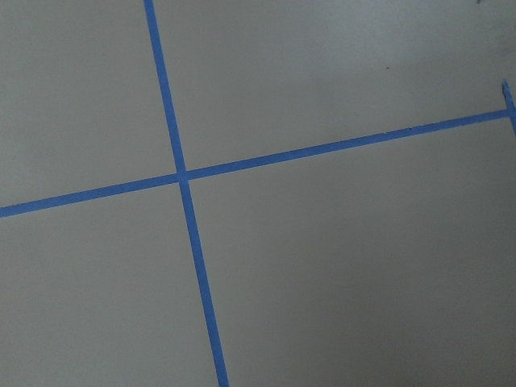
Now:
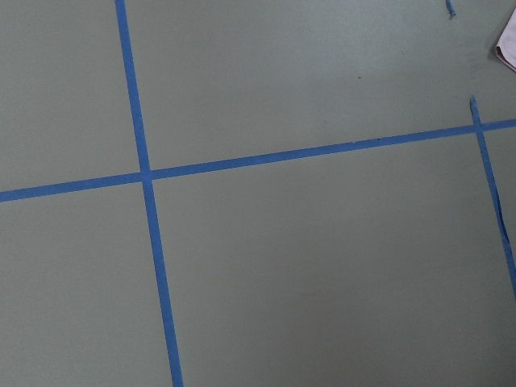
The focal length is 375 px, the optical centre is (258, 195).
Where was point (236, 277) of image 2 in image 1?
[275, 272]
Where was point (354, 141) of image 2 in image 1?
[385, 132]
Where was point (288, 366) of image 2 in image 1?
[330, 358]
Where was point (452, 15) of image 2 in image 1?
out of view
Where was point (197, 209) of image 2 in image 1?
[233, 206]
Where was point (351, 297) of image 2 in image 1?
[390, 289]
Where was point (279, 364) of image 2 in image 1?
[321, 357]
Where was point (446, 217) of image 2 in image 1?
[483, 204]
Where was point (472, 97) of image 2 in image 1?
[504, 81]
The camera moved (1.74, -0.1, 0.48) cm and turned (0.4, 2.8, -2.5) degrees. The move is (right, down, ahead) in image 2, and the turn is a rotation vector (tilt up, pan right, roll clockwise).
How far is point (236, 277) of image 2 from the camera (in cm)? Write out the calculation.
In image 1: (275, 272)
Lens distortion: small
Corrected for the turn = (275, 272) rotated by (-0.4, -2.8, 2.5) degrees = (253, 275)
Disparity in x = 253 - 236 = 17 px
Pixels from centre = 253 - 258 = -5 px
Depth = (focal length · move right - pixels from centre · move ahead) / disparity = (375 · 1.74 - (-5) · 0.48) / 17 = (652.5 - (-2.4)) / 17 = 654.9 / 17 = 38.5 cm
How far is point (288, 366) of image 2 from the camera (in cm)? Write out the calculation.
In image 1: (330, 358)
Lens distortion: small
Corrected for the turn = (330, 358) rotated by (-0.4, -2.8, 2.5) degrees = (304, 362)
Disparity in x = 304 - 288 = 16 px
Pixels from centre = 304 - 258 = 46 px
Depth = (focal length · move right - pixels from centre · move ahead) / disparity = (375 · 1.74 - 46 · 0.48) / 16 = (652.5 - 22.08) / 16 = 630.42 / 16 = 39.4 cm
